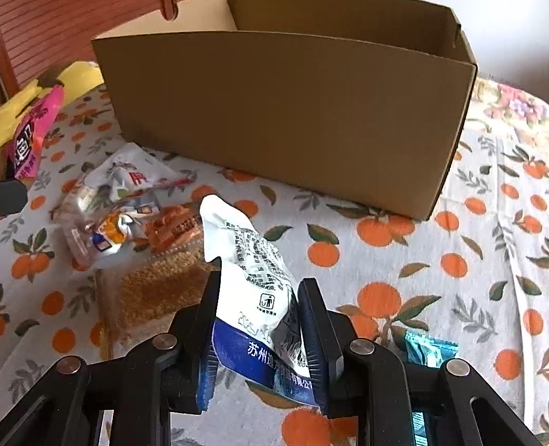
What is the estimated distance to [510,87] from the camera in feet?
2.933

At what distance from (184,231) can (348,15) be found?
31.8 cm

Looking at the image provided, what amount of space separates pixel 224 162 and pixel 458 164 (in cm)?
21.8

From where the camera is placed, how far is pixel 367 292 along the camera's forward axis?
0.616 ft

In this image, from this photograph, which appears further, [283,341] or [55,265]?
[55,265]

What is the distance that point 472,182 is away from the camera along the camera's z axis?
9.74 inches

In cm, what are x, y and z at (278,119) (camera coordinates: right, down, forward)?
(0.3, -6.9, 20.8)

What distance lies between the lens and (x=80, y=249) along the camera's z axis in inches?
7.98

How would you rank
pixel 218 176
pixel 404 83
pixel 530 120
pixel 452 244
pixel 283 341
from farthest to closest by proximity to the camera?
1. pixel 530 120
2. pixel 218 176
3. pixel 452 244
4. pixel 404 83
5. pixel 283 341

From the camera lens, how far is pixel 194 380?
0.232ft

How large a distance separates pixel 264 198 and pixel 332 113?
3.46 inches

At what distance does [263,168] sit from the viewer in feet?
0.826

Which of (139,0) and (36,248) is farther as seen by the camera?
(139,0)

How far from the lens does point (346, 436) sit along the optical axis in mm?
132

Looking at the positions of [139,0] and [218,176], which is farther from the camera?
[139,0]

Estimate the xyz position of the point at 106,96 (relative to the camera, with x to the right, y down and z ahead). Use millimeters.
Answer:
(-254, -187, 409)

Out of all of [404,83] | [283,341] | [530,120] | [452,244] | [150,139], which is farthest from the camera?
[530,120]

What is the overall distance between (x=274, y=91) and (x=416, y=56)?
3.62 inches

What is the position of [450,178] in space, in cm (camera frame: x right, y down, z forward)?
(15.6, -3.7, 25.2)

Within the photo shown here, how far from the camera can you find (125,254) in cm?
21.4

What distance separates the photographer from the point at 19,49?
528mm

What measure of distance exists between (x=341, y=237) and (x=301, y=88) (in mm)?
101
